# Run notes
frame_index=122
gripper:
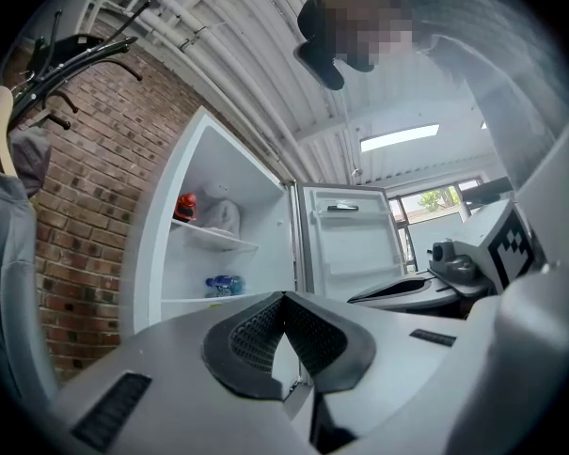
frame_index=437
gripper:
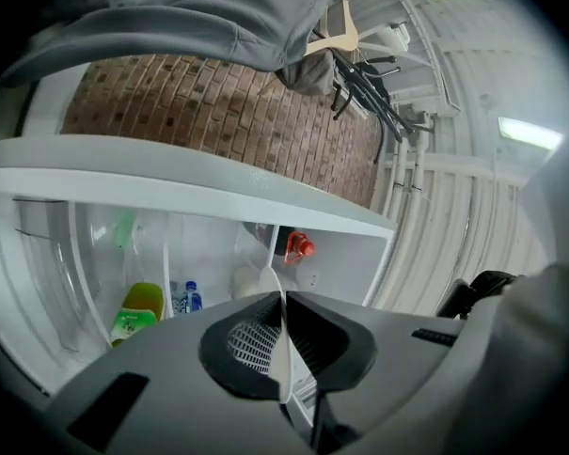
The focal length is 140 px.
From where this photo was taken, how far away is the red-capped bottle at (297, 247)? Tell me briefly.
The red-capped bottle at (297, 247) sits about 28.4 centimeters away.
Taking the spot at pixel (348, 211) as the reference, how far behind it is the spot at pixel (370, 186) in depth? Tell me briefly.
The spot at pixel (370, 186) is 109.7 centimeters farther back.
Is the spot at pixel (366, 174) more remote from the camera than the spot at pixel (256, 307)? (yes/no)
yes
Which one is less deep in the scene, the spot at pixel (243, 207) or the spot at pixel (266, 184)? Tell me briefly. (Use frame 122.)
I'd say the spot at pixel (266, 184).
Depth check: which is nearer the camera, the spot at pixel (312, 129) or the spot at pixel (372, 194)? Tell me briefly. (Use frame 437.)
The spot at pixel (312, 129) is closest.
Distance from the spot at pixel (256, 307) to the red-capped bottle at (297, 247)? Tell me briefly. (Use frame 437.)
Around 20.5 centimeters.
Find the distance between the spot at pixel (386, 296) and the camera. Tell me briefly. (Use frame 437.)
Somewhere near 113.7 centimeters.
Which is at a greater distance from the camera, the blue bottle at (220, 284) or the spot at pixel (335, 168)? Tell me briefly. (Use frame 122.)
It would be the spot at pixel (335, 168).
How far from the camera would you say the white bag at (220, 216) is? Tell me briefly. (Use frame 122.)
I'd say 59.0 centimeters.
